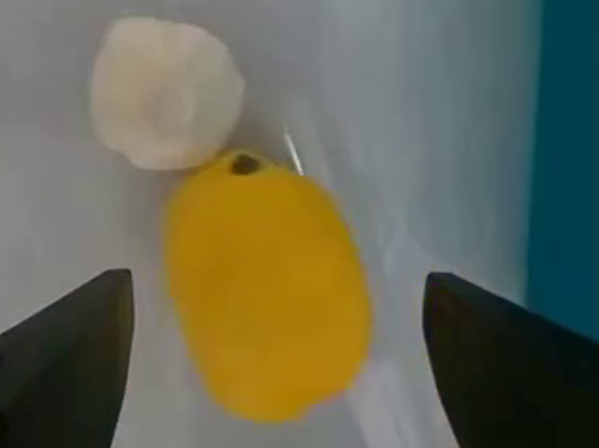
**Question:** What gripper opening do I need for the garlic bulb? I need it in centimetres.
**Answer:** ~3.4 cm

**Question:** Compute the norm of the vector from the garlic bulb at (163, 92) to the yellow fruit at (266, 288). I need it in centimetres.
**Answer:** ~4.4 cm

